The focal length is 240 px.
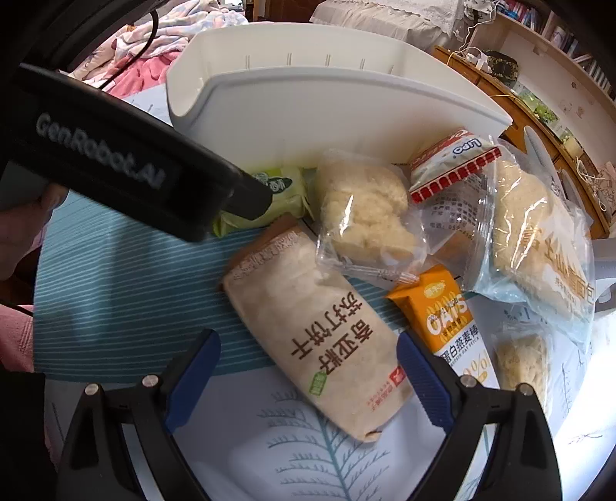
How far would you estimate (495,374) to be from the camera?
0.356 ft

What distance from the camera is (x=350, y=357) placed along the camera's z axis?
0.105 meters

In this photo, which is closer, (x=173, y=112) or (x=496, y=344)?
(x=173, y=112)

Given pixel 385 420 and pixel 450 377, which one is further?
pixel 385 420

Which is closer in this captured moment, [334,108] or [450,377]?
[450,377]

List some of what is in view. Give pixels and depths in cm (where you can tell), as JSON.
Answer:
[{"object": "small cake pack", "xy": [524, 358]}, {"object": "red-and-white cookie pack", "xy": [451, 166], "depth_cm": 10.9}, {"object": "orange oat bar", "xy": [447, 312], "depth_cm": 11.2}, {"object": "wooden desk", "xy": [527, 135]}, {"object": "green pack", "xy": [277, 193]}, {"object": "large bread bag", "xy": [539, 239]}]

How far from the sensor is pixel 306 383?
0.323 ft

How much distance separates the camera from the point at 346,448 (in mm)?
89

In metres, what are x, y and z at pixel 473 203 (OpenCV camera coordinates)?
(0.103, -0.039, 0.119)

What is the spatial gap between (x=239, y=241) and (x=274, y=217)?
0.078 feet

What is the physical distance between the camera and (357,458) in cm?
8.7

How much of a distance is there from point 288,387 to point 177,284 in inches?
3.11

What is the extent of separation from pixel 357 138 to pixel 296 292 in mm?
93

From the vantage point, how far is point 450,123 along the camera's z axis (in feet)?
0.373

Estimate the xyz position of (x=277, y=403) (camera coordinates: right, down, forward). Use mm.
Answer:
(-15, 64, 96)

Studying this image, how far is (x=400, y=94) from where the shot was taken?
9.0 centimetres

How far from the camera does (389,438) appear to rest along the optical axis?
0.092 metres

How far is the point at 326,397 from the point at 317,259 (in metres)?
0.068
